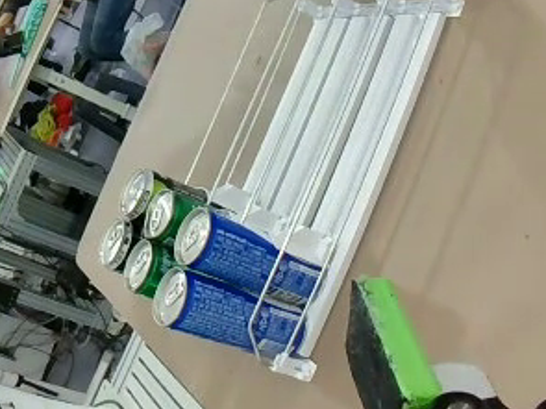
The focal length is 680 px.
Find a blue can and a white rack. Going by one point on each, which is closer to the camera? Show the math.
Blue can: pixel (193, 302), depth: about 53.7 cm
White rack: pixel (308, 139), depth: about 71.4 cm
Depths: 53.7 < 71.4
Answer: blue can
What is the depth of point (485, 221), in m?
0.475
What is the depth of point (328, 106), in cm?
70.4
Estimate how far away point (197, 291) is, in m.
0.538
